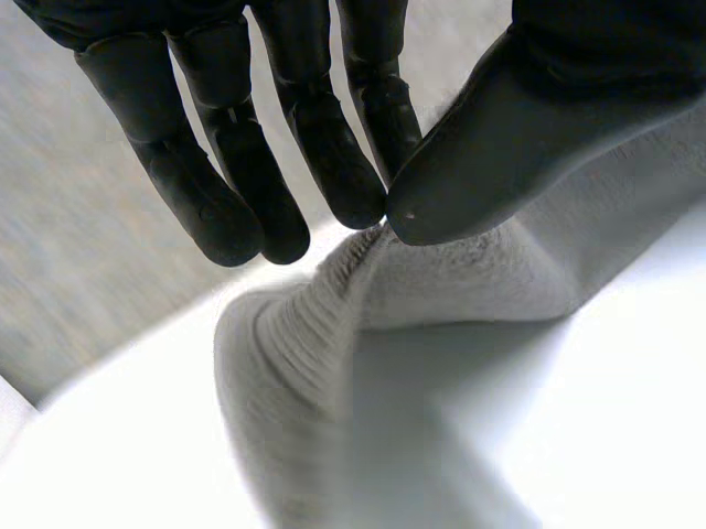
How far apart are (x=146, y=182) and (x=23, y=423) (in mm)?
350

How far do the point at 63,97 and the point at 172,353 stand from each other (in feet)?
1.139

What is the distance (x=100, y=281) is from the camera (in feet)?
1.965

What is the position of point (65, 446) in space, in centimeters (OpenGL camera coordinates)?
(-31.7, -19.7, -47.1)

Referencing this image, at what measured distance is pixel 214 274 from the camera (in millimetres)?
651

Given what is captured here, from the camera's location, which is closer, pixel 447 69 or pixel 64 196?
pixel 64 196

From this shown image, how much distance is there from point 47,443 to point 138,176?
0.343 m

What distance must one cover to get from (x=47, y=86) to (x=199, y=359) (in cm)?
38.3

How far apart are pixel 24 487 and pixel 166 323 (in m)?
0.249

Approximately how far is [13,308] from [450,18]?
0.764 meters

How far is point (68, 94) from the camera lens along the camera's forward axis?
535mm

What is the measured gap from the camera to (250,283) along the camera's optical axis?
2.061 feet

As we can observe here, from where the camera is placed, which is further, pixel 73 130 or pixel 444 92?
pixel 444 92

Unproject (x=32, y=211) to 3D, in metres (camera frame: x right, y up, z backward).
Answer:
(-0.413, 0.074, -0.552)

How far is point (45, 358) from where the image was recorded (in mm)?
598

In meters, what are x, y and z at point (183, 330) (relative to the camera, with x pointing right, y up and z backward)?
(-0.234, -0.085, -0.593)

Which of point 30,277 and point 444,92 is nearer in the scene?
point 30,277

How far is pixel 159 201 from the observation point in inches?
23.68

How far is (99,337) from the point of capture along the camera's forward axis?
616 millimetres

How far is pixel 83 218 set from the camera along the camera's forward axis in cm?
57.3

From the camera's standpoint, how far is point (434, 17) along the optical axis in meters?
0.673
